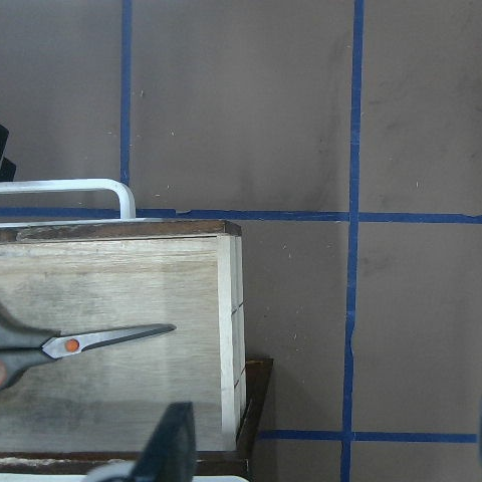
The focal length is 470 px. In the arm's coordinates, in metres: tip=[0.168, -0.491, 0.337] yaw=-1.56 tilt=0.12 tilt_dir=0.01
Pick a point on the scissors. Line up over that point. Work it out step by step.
Scissors: at (9, 346)
Going straight down, the gripper lands at: (313, 299)
Error right in the picture ≈ -0.248 m
Error up in the picture ≈ -0.018 m
Picture right, in the arm's axes = (cos(yaw), sin(yaw)) = (cos(-1.56), sin(-1.56)) = (0.011, -1.000)
Picture up, in the arm's axes = (-sin(yaw), cos(yaw)) = (1.000, 0.011)
Move = error right * picture right + error up * picture up = -0.248 * (0.011, -1.000) + (-0.018) * (1.000, 0.011) = (-0.021, 0.248) m
Target = tip + move = (0.168, -0.491) + (-0.021, 0.248) = (0.147, -0.243) m
Length of the move = sqrt((-0.021)^2 + 0.248^2) = 0.249 m
Lined up before the move (within 0.02 m)? 0.249 >= 0.02, so no
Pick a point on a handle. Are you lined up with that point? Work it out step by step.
Handle: at (0, 369)
Going straight down, the gripper lands at: (313, 299)
Error right in the picture ≈ -0.251 m
Error up in the picture ≈ -0.034 m
Picture right, in the arm's axes = (cos(yaw), sin(yaw)) = (cos(-1.56), sin(-1.56)) = (0.011, -1.000)
Picture up, in the arm's axes = (-sin(yaw), cos(yaw)) = (1.000, 0.011)
Move = error right * picture right + error up * picture up = -0.251 * (0.011, -1.000) + (-0.034) * (1.000, 0.011) = (-0.037, 0.251) m
Target = tip + move = (0.168, -0.491) + (-0.037, 0.251) = (0.131, -0.240) m
Length of the move = sqrt((-0.037)^2 + 0.251^2) = 0.254 m
Lined up (within 0.02 m)? 0.254 >= 0.02, so no
